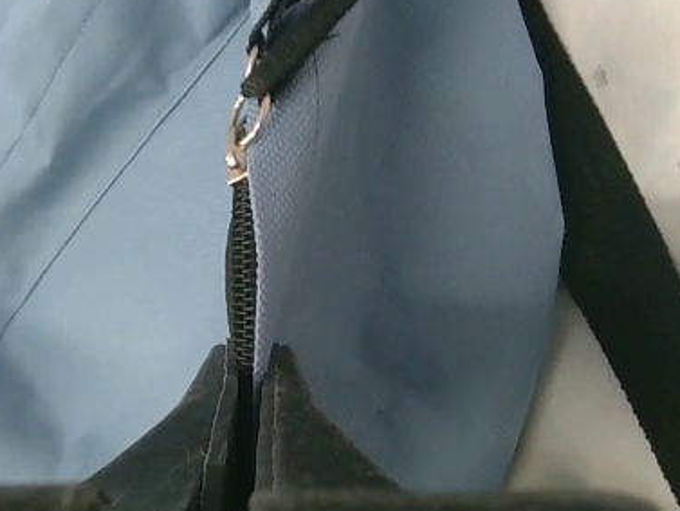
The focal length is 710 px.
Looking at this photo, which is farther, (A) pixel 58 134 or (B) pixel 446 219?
(A) pixel 58 134

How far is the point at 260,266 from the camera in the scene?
0.413 feet

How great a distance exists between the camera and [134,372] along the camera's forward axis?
10.52 inches

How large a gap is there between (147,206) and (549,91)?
154 millimetres

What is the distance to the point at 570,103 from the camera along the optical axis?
0.546 ft

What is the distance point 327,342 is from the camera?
6.27 inches

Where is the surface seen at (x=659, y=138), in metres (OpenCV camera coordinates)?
(0.066, -0.024, 0.152)

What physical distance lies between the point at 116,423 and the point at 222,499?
0.214 metres

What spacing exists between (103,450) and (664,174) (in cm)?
22.4

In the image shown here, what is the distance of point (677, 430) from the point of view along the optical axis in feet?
0.504

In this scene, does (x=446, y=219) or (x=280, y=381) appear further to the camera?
(x=446, y=219)

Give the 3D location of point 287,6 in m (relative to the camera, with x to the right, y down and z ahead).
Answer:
(-0.010, -0.049, 0.138)

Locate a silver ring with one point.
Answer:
(242, 138)

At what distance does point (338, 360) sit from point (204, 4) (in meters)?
0.135

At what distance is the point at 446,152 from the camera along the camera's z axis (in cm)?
17.2

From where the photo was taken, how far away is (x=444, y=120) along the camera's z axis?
0.565 feet

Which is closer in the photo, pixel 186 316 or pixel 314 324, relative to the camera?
pixel 314 324

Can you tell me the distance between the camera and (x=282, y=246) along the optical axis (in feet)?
0.426
